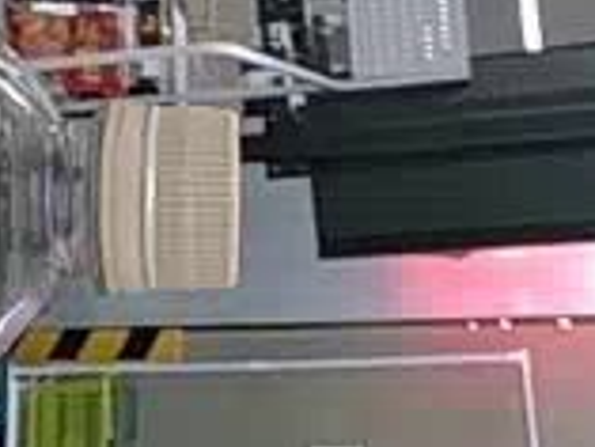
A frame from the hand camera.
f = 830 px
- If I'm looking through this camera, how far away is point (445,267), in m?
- Around 2.193 metres.
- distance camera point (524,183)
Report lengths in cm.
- Around 145.0 centimetres.
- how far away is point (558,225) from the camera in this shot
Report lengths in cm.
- Around 148.0 centimetres.
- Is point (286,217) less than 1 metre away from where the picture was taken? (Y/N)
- N.
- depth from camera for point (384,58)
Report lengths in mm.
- Around 1503 millimetres.
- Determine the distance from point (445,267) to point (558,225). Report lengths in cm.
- Around 72.3 centimetres.
